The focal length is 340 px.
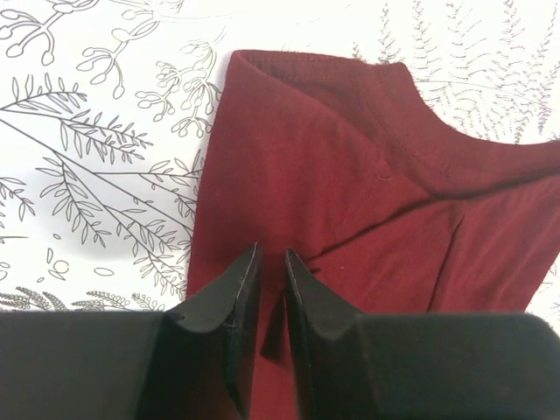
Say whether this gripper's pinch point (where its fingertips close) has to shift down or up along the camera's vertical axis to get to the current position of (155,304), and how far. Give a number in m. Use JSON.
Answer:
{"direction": "down", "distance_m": 0.026}

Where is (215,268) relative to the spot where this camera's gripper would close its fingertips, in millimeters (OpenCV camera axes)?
(-26, 8, 14)

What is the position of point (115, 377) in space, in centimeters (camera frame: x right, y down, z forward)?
(-1.4, 1.5, 3.0)

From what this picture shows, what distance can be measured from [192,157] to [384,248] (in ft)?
0.368

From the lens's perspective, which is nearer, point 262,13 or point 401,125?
point 262,13

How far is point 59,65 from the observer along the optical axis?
0.384 feet

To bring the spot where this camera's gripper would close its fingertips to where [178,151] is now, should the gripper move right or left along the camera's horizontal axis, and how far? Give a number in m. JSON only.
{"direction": "left", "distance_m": 0.037}

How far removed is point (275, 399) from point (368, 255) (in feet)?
0.344

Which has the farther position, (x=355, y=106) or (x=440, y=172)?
(x=440, y=172)

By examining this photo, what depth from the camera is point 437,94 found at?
0.561 feet

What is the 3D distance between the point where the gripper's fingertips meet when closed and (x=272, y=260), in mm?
21

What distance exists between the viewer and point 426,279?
0.205m

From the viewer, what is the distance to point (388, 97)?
15.3 centimetres

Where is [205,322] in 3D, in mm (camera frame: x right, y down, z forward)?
(-14, 23, 71)

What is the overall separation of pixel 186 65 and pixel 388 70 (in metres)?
0.086

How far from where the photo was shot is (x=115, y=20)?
0.117 meters

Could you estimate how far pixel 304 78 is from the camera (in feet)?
0.465

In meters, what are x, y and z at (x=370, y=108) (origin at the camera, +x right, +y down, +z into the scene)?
(0.043, -0.046, 0.152)

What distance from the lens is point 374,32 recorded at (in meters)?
0.149

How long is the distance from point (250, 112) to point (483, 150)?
0.137 m

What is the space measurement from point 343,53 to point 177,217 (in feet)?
0.333

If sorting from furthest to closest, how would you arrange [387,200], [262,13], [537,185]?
[537,185]
[387,200]
[262,13]

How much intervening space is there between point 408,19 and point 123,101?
0.416ft

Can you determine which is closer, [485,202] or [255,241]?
[255,241]

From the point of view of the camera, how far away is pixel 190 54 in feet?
0.423

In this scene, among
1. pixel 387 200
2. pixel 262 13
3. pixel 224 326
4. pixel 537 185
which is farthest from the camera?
pixel 537 185

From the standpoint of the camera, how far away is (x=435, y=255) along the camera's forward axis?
0.199 meters
